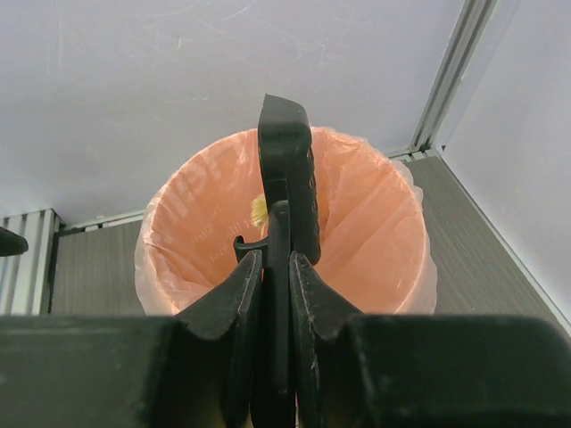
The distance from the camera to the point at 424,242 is 28.5 centimeters.
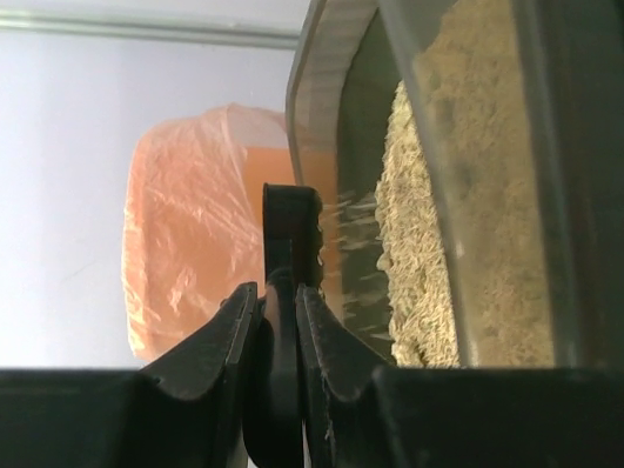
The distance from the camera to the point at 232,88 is 87.4 centimeters.
